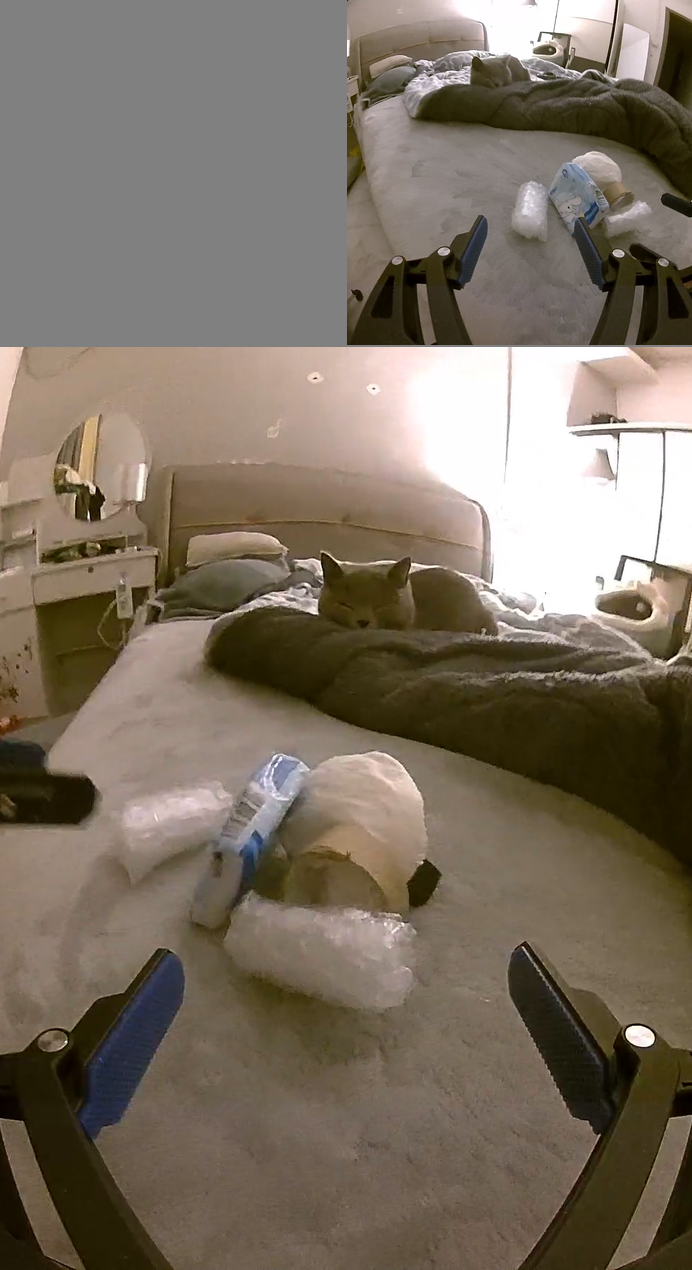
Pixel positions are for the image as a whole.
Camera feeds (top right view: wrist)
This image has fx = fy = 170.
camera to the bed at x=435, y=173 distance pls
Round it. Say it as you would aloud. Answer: twenty-five centimetres
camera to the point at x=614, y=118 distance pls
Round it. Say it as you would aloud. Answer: thirty-two centimetres
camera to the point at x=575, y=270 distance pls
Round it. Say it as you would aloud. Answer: fourteen centimetres
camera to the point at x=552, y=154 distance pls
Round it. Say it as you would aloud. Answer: twenty-nine centimetres
